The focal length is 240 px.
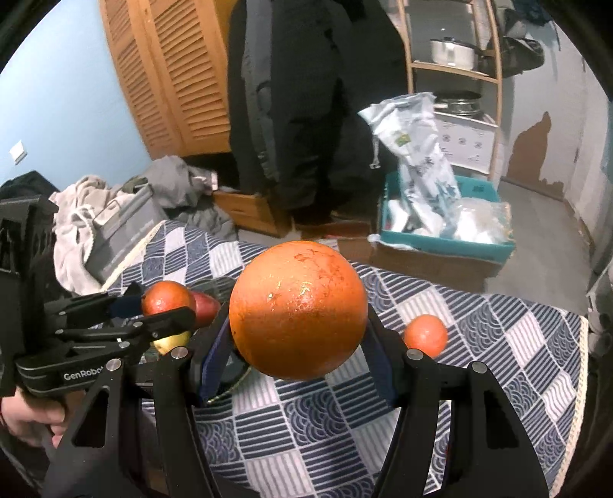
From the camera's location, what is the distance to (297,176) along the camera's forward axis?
2.003 ft

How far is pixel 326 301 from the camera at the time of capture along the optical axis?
0.083 meters

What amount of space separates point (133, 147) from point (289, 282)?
1370 mm

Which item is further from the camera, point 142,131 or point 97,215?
point 142,131

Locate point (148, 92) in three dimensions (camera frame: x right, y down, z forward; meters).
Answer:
(-0.664, -0.697, 0.730)

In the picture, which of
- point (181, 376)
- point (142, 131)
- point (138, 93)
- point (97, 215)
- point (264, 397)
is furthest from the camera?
point (142, 131)

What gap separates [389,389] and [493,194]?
2.359 ft

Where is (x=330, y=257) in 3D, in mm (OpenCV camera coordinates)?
(14, 4, 95)

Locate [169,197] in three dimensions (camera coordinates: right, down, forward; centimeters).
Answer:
(-51.0, -20.5, 83.9)

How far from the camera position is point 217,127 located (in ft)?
2.463

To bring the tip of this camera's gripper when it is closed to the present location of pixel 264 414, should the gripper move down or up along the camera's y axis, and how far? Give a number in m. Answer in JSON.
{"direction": "down", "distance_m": 0.186}

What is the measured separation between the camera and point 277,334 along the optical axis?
0.081m

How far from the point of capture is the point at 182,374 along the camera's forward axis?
2.55 inches

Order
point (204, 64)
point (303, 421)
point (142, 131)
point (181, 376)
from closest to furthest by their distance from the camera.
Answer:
point (181, 376), point (303, 421), point (204, 64), point (142, 131)

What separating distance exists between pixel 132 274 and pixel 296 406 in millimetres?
538

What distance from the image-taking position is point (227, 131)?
0.747 metres

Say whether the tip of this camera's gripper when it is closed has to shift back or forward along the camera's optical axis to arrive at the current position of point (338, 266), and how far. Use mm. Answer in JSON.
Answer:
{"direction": "back", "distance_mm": 36}

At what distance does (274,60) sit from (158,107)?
0.678 metres

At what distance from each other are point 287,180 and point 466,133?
55.5 centimetres

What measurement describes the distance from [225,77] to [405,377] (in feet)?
2.686

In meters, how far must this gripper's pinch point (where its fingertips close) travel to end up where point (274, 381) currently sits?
0.221

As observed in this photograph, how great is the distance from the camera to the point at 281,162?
0.592 m

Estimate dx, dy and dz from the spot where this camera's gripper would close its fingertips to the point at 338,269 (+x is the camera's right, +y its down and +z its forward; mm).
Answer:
(15, -28, -37)

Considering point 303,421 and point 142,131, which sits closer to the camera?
point 303,421

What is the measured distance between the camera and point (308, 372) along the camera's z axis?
83mm

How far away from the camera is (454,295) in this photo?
12.40 inches

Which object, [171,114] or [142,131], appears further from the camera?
[142,131]
